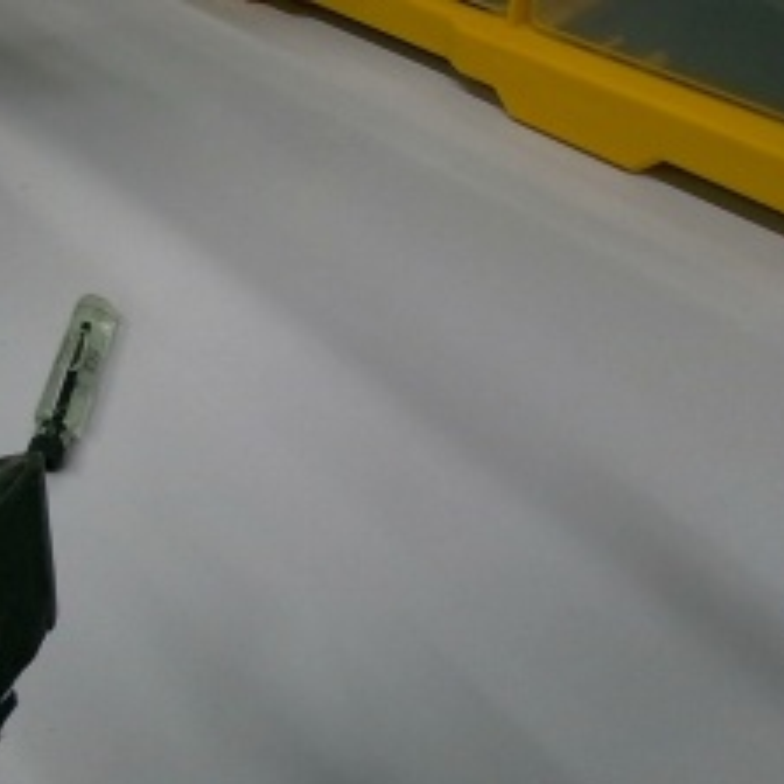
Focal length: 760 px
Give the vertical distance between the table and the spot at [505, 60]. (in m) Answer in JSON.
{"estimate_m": 0.019}
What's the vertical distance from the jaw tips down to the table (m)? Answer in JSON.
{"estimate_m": 0.052}
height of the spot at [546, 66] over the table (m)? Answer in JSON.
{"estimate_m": 0.022}
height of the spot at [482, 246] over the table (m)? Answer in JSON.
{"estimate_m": 0.000}
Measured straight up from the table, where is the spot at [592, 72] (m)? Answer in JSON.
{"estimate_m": 0.024}
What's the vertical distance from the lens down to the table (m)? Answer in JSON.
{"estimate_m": 0.145}
